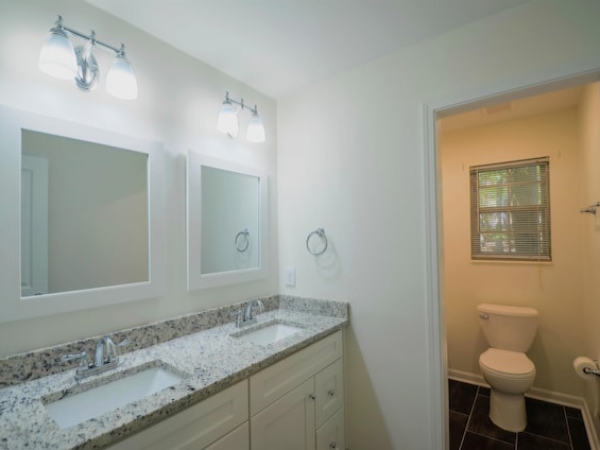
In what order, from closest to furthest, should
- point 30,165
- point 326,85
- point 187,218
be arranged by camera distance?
point 30,165
point 187,218
point 326,85

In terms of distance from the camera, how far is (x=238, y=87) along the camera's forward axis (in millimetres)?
1897

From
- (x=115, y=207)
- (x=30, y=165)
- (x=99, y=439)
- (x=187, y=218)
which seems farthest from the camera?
(x=187, y=218)

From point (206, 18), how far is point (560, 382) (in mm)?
3504

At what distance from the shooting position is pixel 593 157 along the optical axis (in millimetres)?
1817

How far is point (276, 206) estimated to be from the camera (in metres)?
2.14

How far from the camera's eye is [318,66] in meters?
1.78

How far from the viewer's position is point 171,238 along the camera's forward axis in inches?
59.8

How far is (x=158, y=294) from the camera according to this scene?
56.6 inches

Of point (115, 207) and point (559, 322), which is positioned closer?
point (115, 207)

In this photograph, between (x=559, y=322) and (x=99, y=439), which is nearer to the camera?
(x=99, y=439)

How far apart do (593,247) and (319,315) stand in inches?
71.2

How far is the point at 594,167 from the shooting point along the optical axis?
1799mm

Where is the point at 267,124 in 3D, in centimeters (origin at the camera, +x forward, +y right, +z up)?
(209, -23, 71)

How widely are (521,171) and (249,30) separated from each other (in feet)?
8.15

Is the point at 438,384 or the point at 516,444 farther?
the point at 516,444

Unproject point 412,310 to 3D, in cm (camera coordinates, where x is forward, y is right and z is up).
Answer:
(160, 61, -46)

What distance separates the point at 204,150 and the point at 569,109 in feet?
9.19

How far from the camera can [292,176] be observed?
2.08 meters

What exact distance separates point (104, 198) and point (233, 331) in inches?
35.3

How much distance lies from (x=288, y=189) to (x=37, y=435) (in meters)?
1.66

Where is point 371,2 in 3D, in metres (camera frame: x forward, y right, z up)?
(1.30, 0.31, 0.97)

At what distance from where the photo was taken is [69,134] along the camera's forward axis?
3.89 feet
